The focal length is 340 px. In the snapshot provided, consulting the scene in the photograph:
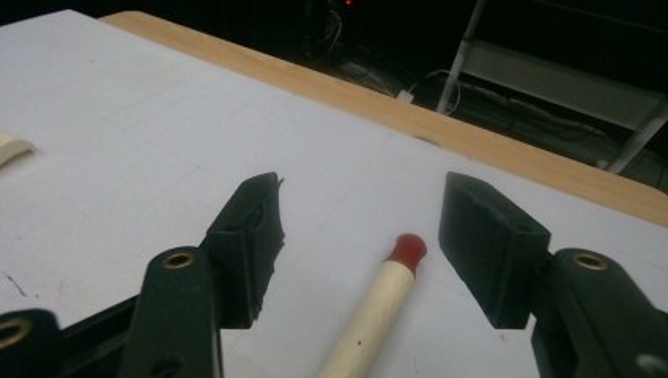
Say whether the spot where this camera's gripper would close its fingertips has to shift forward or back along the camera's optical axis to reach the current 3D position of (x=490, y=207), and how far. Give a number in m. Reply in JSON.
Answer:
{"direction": "back", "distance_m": 0.031}

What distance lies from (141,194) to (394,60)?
1.69m

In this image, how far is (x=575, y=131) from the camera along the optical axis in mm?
1670

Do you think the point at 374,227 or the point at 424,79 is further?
the point at 424,79

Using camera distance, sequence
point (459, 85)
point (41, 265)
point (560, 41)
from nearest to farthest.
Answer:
point (41, 265)
point (560, 41)
point (459, 85)

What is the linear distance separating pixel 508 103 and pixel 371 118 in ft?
5.26

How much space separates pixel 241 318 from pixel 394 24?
180.8 centimetres

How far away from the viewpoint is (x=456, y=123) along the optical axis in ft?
1.35

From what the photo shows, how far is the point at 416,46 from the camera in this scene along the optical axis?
1616 mm

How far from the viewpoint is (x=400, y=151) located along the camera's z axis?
33.0 centimetres

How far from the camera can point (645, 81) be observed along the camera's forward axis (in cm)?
119.9

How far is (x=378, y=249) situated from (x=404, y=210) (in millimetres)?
47

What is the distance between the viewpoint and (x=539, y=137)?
163.8 cm

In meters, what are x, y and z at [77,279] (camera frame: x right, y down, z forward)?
(-0.157, 0.056, 0.208)

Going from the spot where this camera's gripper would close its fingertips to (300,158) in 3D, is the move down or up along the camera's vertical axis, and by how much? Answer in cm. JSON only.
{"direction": "up", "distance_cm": 3.4}

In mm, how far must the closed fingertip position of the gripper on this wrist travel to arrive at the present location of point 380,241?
145

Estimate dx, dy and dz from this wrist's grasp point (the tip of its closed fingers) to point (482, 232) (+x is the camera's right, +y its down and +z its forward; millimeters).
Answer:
(27, 4, -30)

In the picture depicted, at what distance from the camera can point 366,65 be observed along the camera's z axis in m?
1.89

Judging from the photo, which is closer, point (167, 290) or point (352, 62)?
point (167, 290)

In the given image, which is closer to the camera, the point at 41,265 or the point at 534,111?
the point at 41,265

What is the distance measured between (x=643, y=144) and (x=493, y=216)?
5.338 ft

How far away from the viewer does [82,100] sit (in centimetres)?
34.4

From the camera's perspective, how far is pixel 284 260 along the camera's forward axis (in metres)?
0.23

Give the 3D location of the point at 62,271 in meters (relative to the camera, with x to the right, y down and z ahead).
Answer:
(-0.169, 0.052, 0.211)

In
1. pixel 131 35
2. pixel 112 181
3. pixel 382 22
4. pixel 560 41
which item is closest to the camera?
pixel 112 181

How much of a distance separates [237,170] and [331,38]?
1646 mm

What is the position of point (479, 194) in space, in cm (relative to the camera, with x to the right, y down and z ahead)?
(3.8, 0.1, 8.8)
